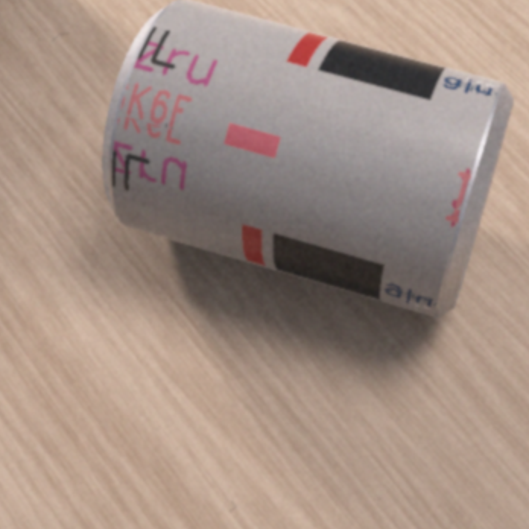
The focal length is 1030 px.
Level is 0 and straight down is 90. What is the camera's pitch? 59 degrees
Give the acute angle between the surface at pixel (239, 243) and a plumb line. 2 degrees
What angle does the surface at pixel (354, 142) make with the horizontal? 25 degrees
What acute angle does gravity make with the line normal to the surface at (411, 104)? 0 degrees
